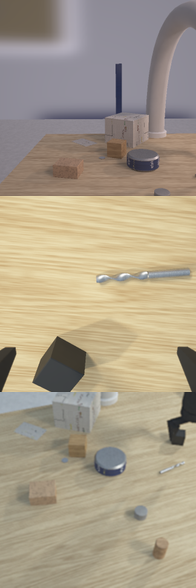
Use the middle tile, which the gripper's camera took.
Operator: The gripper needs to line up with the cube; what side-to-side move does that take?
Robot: About 3.1 cm left, I think.
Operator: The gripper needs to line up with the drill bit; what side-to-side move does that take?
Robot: About 4.3 cm right, I think.
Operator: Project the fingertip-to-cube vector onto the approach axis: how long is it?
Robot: It's 5.2 cm.
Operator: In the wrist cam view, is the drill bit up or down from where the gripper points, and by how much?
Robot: Should be 2.2 cm up.
